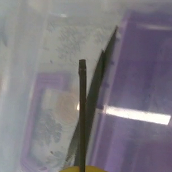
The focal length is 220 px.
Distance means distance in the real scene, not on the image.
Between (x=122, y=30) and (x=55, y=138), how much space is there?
16.2 centimetres

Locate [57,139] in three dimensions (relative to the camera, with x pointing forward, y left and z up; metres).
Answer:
(0.254, 0.033, -0.062)

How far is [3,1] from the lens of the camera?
152mm

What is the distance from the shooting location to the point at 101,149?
14.2cm

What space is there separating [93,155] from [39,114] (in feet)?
0.473

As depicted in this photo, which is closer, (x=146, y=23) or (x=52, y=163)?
(x=146, y=23)

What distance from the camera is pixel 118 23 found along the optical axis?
0.140 m

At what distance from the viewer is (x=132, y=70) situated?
0.441ft

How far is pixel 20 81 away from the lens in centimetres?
29.4

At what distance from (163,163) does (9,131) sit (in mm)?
205

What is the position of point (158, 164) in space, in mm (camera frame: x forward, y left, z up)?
(192, -63, -69)

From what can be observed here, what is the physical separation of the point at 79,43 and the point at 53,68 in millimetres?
45

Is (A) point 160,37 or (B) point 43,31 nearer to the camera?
(A) point 160,37

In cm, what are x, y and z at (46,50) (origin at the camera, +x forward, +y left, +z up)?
(27.3, 4.9, 4.3)

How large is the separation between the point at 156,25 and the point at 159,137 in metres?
0.105

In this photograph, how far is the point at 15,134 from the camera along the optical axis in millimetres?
292

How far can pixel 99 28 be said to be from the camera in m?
0.235

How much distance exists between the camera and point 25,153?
0.919ft

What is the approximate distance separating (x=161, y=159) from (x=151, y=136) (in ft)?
0.070

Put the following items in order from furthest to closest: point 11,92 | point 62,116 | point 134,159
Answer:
point 11,92 → point 62,116 → point 134,159

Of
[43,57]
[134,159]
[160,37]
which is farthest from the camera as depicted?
[43,57]

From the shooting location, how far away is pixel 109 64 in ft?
0.464

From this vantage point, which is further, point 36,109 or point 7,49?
point 7,49
